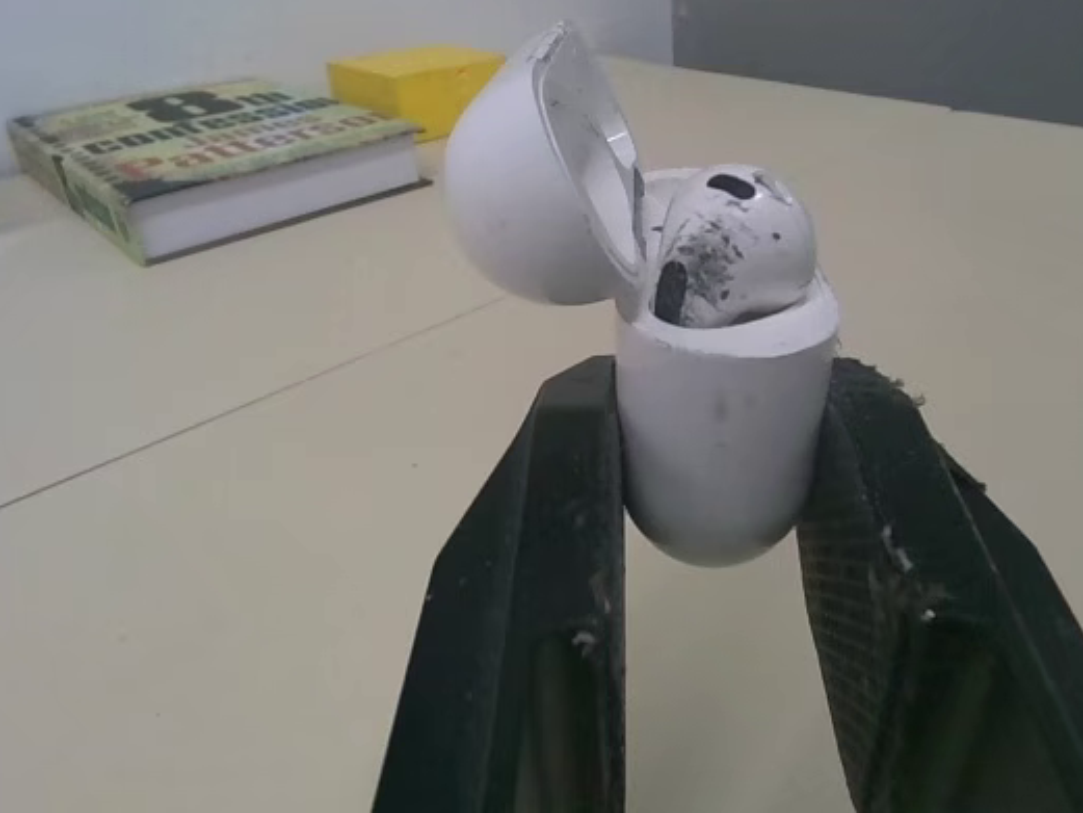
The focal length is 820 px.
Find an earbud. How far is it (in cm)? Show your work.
Location: (736, 260)
Edge pixels: (734, 165), (734, 323)
Size in the image = 323 - 165 = 158 px
Physical size ~ 1.4 cm
Distance from the camera = focal length * physical size / size in the image = 820 * 1.4 / 158 = 7.3 cm
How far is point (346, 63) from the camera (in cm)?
65.2
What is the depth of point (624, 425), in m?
0.078
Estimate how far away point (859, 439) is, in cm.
7.1
